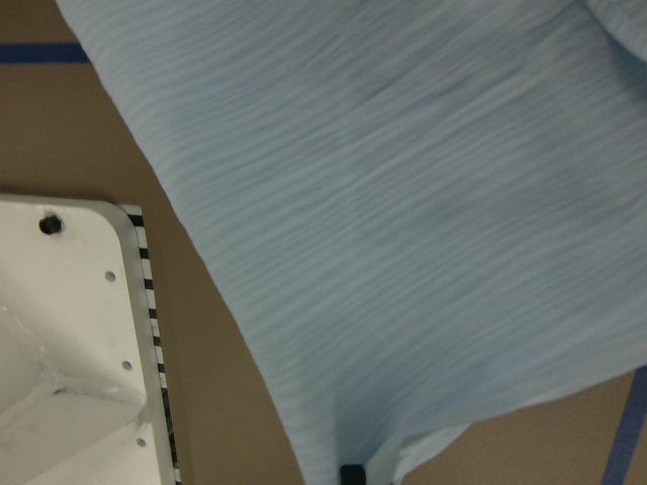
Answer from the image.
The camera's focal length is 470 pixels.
Operator: I'm trying to figure out if pixel (213, 466) or pixel (454, 329) is closer to the camera. Which?
Robot: Pixel (454, 329)
Operator: Between pixel (59, 389) and pixel (102, 206), which is at greater depth?
Robot: Pixel (59, 389)
Operator: I need the actual distance from pixel (105, 267) to pixel (213, 466), not the on-screen one. [cm]
Robot: 17.7cm
Operator: At what distance from the camera does pixel (131, 244) appear (cm)?
Robot: 30.3cm
